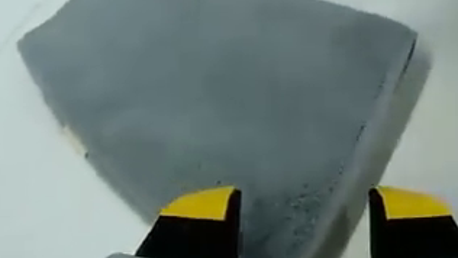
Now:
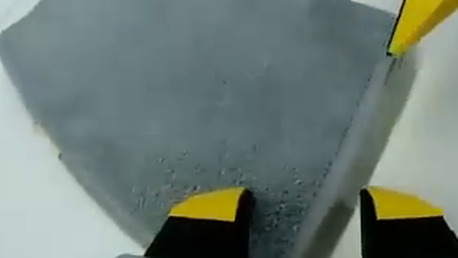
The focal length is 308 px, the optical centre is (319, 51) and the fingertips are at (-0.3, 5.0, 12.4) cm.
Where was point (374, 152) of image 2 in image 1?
[385, 154]
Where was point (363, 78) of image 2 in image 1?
[375, 85]
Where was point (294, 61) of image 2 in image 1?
[310, 68]
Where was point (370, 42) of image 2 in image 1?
[383, 51]
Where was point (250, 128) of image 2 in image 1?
[267, 130]
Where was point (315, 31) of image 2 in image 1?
[329, 39]
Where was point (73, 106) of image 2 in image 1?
[96, 106]
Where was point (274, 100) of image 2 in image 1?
[291, 104]
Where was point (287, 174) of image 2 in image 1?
[302, 173]
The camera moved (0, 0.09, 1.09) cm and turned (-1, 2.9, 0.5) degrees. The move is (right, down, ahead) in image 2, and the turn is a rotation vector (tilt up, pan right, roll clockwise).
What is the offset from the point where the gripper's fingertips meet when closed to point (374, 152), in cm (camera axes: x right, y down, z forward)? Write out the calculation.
In image 1: (385, 154)
Lens distortion: small
Without the rotation = (385, 154) rotated by (1, -2.9, -0.5) degrees = (369, 147)
Shift in x = 369 - 374 = -5 px, too small to triangulate
Depth by eye ≈ 15.2 cm
Right of the camera ≈ 2.9 cm
Down from the camera ≈ 5.2 cm
Offset = (right, down, depth) - fingertips = (2.9, 5.2, 15.2) - (-0.3, 5.0, 12.4) = (3.2, 0.2, 2.8) cm
Is that point where the fingertips would close? no
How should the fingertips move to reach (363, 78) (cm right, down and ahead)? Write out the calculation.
In image 1: (375, 85)
Lens distortion: small
Without the rotation = (375, 85) rotated by (1, -2.9, -0.5) degrees = (359, 79)
Shift in x = 359 - 363 = -4 px, too small to triangulate
Depth by eye ≈ 16.5 cm
Right of the camera = (x - centre x) * depth / focal length = (363 - 319) * 16.5 / 308 = 2.4 cm
Down from the camera = (y - centre y) * depth / focal length = (78 - 51) * 16.5 / 308 = 1.4 cm
Offset = (right, down, depth) - fingertips = (2.4, 1.4, 16.5) - (-0.3, 5.0, 12.4) = (2.7, -3.6, 4.1) cm
Is that point where the fingertips would close? no
